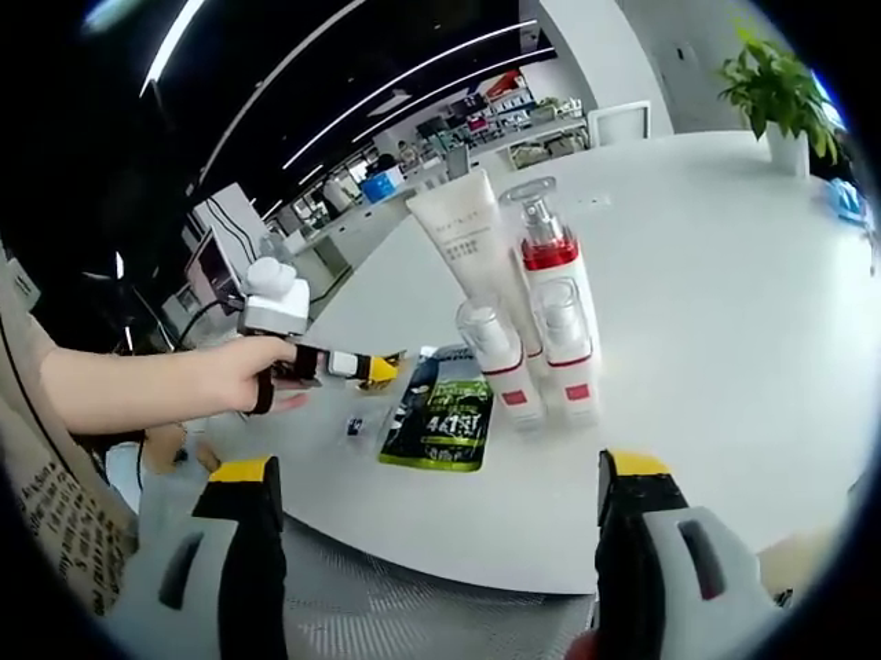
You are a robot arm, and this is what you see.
### In a camera coordinate system whose z axis points into the scene, would the green packet seen at column 438, row 429 sit at a higher z than the small bottle seen at column 487, row 330?
yes

### Would `dist(the white tube seen at column 460, row 216) > dist(the green packet seen at column 438, row 429)` evaluate to true, with dist measured from the camera?
no

